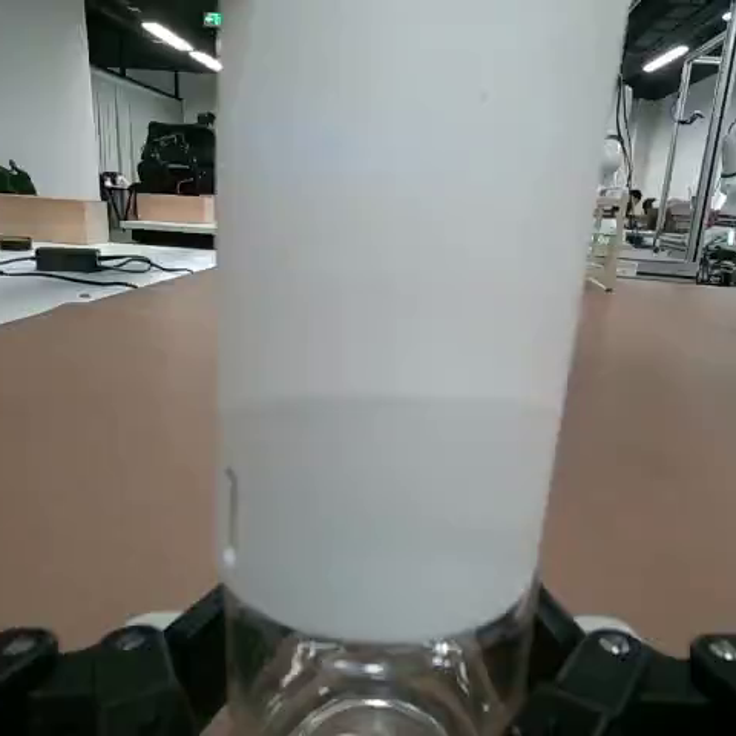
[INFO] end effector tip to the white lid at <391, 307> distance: 10 cm
